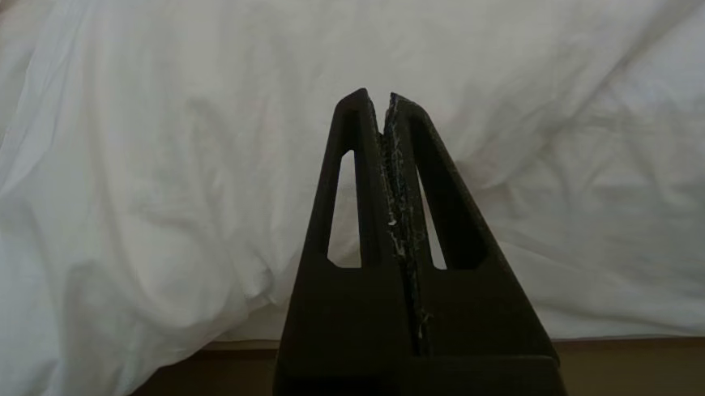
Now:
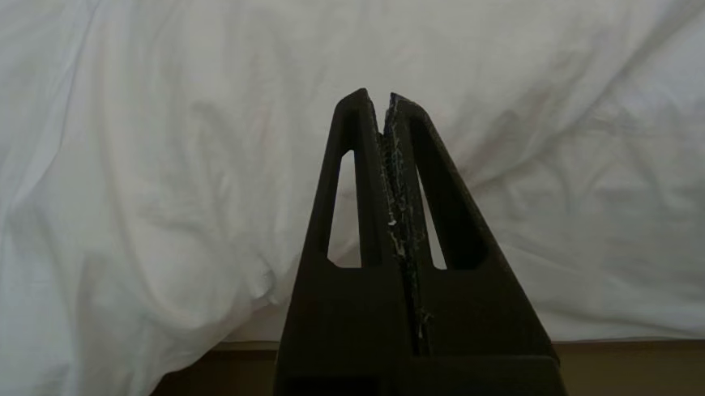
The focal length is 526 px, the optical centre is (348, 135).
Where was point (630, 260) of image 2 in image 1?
[630, 257]
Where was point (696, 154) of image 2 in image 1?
[696, 150]
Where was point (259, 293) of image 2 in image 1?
[255, 291]
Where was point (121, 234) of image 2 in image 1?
[113, 230]
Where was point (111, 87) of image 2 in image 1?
[103, 81]
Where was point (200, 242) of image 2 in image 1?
[194, 238]
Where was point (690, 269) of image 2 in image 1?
[690, 266]
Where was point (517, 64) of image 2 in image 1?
[516, 58]
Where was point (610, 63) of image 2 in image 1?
[610, 58]
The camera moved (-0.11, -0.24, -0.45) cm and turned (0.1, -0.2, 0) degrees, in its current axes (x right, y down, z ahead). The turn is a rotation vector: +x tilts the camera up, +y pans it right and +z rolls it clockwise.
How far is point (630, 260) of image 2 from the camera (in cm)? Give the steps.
Same point in image 1: (630, 257)
Lens distortion: small
Without the rotation = (630, 257) rotated by (-0.1, 0.2, 0) degrees = (632, 258)
Parallax in x = 632 − 630 = 2 px, too small to triangulate
Depth by eye ≈ 36.6 cm
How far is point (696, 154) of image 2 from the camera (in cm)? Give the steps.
Same point in image 1: (696, 150)
Lens distortion: small
Without the rotation = (696, 150) rotated by (-0.1, 0.2, 0) degrees = (699, 151)
Parallax in x = 699 − 696 = 3 px, too small to triangulate
Depth by eye ≈ 34.2 cm
